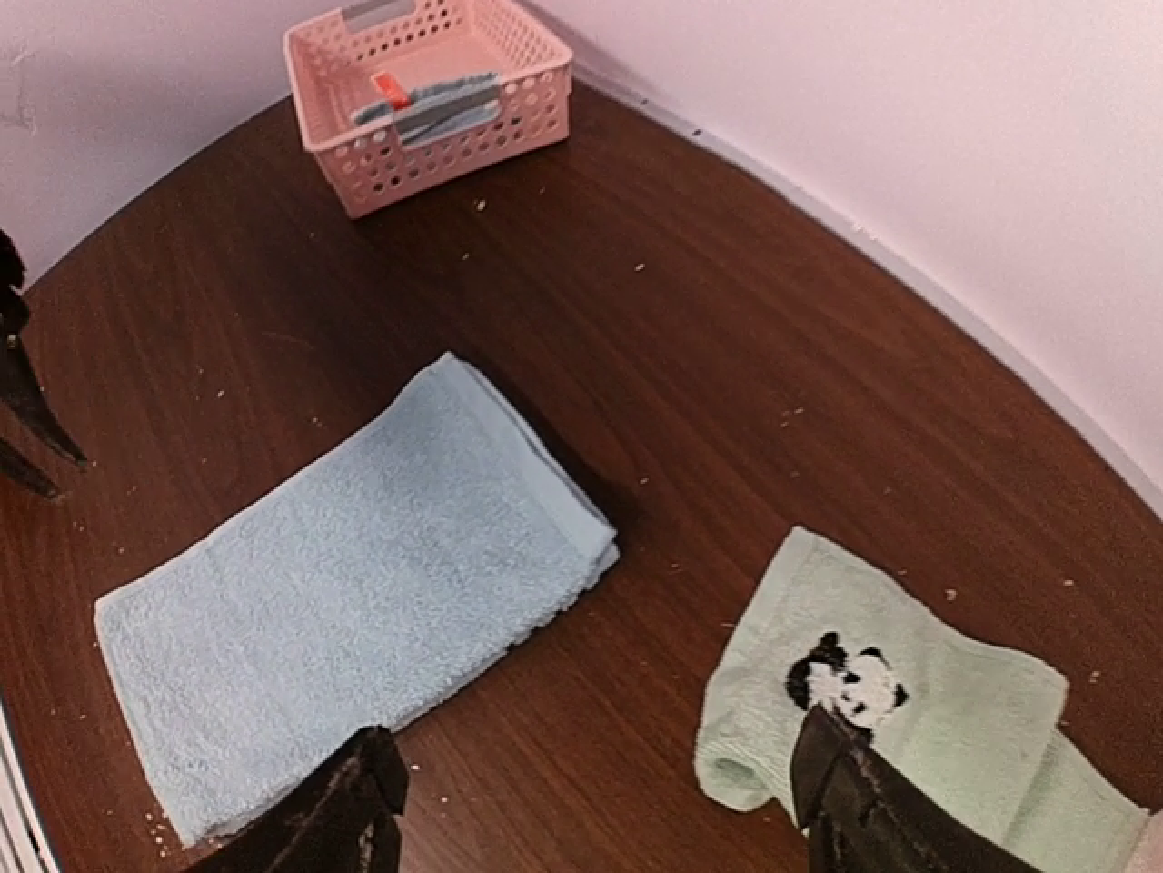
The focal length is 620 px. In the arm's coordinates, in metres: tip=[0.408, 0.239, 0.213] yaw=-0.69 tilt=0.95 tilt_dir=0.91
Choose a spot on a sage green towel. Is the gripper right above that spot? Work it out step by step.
Sage green towel: pixel (964, 710)
Spot straight below the gripper: (618, 763)
Gap right in the image ~ 0.165 m
Gap up in the image ~ 0.005 m
Image right, in the arm's axes = (cos(yaw), sin(yaw)) = (cos(-0.69), sin(-0.69)) = (0.771, -0.637)
Image up, in the arm's axes = (-sin(yaw), cos(yaw)) = (0.637, 0.771)
Move = gap right * image right + gap up * image up = 0.165 * (0.771, -0.637) + 0.005 * (0.637, 0.771) = (0.130, -0.101) m
Target = tip + move = (0.408, 0.239) + (0.130, -0.101) = (0.538, 0.138) m
Length of the move = sqrt(0.130**2 + (-0.101)**2) = 0.165 m
Lined up (within 0.02 m)? 0.165 >= 0.02, so no
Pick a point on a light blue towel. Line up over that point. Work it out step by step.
Light blue towel: pixel (353, 599)
Spot straight below the gripper: (618, 763)
Gap right in the image ~ -0.135 m
Gap up in the image ~ 0.079 m
Image right, in the arm's axes = (cos(yaw), sin(yaw)) = (cos(-0.69), sin(-0.69)) = (0.771, -0.637)
Image up, in the arm's axes = (-sin(yaw), cos(yaw)) = (0.637, 0.771)
Move = gap right * image right + gap up * image up = -0.135 * (0.771, -0.637) + 0.079 * (0.637, 0.771) = (-0.054, 0.147) m
Target = tip + move = (0.408, 0.239) + (-0.054, 0.147) = (0.354, 0.386) m
Length of the move = sqrt((-0.054)**2 + 0.147**2) = 0.157 m
Lined up to begin with (within 0.02 m)? 0.157 >= 0.02, so no
